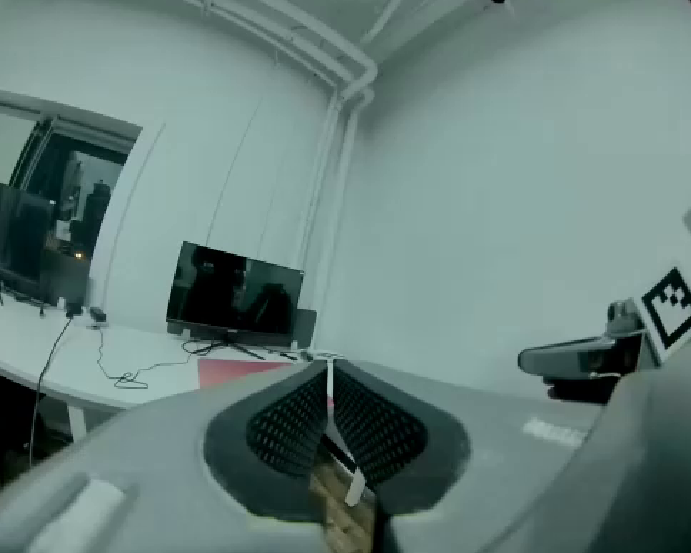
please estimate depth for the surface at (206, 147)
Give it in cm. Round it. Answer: 98
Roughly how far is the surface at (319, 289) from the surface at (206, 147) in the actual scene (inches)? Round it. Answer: 44
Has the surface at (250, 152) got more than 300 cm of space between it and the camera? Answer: no
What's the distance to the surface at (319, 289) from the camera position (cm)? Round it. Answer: 140
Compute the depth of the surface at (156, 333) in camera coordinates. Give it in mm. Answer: 830
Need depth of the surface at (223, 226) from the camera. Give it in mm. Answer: 1095
